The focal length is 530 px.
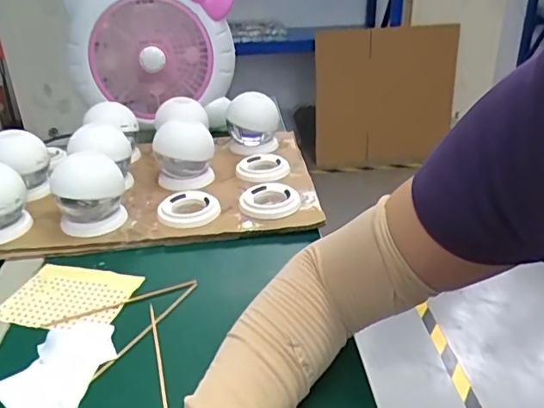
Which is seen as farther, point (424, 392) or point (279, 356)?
point (424, 392)

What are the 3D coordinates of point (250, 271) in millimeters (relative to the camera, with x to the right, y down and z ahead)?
(-23, 75, 586)

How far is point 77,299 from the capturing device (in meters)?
0.501

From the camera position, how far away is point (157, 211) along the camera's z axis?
63.4 centimetres

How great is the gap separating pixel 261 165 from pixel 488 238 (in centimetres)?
45.5

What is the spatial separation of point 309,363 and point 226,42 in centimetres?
66.9

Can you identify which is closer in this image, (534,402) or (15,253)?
(15,253)

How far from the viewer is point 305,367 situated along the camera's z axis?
356 millimetres

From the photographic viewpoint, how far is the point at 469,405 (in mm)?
1353

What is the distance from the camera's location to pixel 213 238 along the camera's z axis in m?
0.593

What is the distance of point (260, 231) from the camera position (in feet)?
1.942

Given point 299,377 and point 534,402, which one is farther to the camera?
point 534,402

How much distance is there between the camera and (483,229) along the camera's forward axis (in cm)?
30.1

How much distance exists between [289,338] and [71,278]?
0.279m

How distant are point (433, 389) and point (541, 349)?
0.382 meters

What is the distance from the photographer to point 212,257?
0.581 meters

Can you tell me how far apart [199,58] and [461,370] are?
3.704 feet

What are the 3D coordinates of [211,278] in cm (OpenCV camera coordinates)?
(-6.6, 8.1, 57.1)

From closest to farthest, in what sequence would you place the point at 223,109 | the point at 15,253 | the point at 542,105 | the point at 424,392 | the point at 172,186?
the point at 542,105, the point at 15,253, the point at 172,186, the point at 223,109, the point at 424,392

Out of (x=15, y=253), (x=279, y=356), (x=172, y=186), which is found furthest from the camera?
(x=172, y=186)

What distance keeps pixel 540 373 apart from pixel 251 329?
148.9 cm

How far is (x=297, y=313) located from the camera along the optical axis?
367 mm

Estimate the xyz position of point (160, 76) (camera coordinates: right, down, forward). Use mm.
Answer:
(-196, -224, 924)
